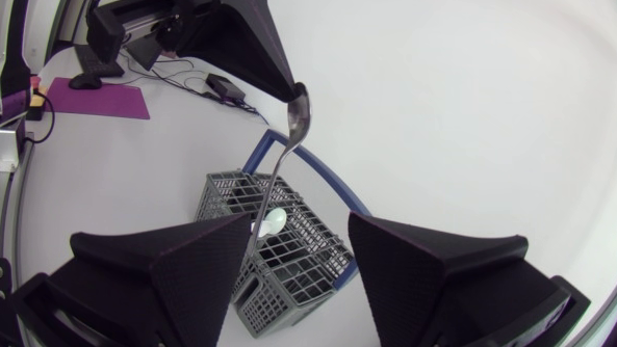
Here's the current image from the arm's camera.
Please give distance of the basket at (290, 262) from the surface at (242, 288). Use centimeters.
Best guess: 7.3cm.

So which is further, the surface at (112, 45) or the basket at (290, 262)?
The basket at (290, 262) is deeper.

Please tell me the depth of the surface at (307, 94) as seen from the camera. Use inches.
5.8in from the camera.

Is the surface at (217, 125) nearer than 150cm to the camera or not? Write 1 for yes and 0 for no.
1

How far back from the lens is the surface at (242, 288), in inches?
Estimated at 10.3in.

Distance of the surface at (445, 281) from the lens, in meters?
The camera is 0.045m from the surface at (445, 281).

